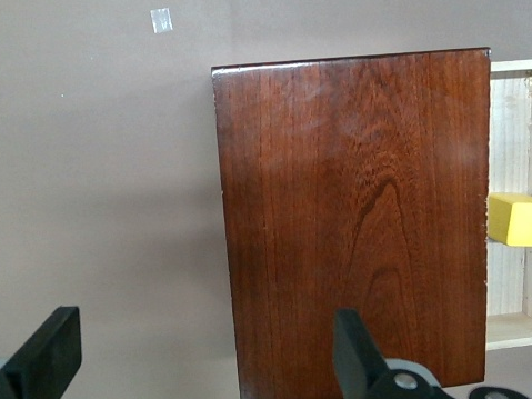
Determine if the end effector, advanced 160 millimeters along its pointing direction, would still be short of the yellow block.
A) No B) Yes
B
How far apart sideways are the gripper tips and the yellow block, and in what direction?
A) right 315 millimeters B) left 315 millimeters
A
